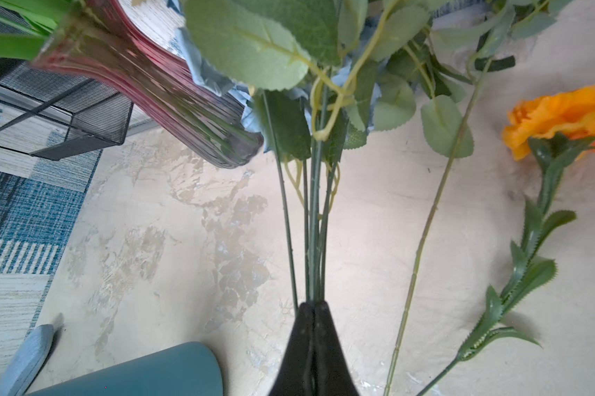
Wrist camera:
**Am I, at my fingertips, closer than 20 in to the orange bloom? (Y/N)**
Y

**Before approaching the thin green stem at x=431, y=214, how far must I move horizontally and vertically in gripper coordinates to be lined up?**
4.2 in to the right, then 1.2 in down

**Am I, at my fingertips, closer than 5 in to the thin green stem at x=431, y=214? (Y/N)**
N

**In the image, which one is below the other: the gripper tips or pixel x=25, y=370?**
pixel x=25, y=370

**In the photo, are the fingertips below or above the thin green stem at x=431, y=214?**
below

